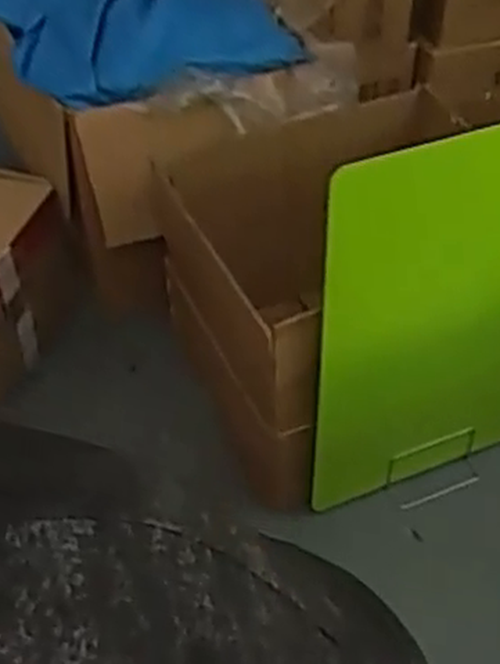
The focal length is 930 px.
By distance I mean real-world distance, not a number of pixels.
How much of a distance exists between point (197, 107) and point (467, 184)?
553mm

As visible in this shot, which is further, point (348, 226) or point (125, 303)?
point (125, 303)

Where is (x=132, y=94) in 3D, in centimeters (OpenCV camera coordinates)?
(-17.8, -35.9, 148.7)

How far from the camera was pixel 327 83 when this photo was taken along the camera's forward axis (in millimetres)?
1540

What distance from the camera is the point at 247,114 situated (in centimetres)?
149.6

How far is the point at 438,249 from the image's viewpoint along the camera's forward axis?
116.0 cm

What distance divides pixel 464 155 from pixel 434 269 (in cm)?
18.9

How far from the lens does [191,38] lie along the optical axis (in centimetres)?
155.2

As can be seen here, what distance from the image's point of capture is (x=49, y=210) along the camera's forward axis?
5.233 feet

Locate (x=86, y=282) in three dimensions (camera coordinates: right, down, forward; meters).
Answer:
(-0.273, -0.080, 1.601)

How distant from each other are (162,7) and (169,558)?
4.946ft

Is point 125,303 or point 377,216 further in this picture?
point 125,303

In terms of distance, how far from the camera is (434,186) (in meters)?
1.074

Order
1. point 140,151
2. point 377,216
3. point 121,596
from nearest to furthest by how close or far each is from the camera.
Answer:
point 121,596 → point 377,216 → point 140,151

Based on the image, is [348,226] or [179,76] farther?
[179,76]

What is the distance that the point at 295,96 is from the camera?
153.3 cm

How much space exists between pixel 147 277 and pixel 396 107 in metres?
0.478

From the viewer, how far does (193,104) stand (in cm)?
147.7

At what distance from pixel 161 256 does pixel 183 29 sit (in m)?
0.366

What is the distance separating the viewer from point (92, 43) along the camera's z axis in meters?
1.489

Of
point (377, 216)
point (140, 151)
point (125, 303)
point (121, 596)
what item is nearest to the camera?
point (121, 596)

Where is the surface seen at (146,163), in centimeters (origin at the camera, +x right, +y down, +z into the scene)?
(-15.3, -24.7, 143.4)

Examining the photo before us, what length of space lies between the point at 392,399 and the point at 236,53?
61.5cm
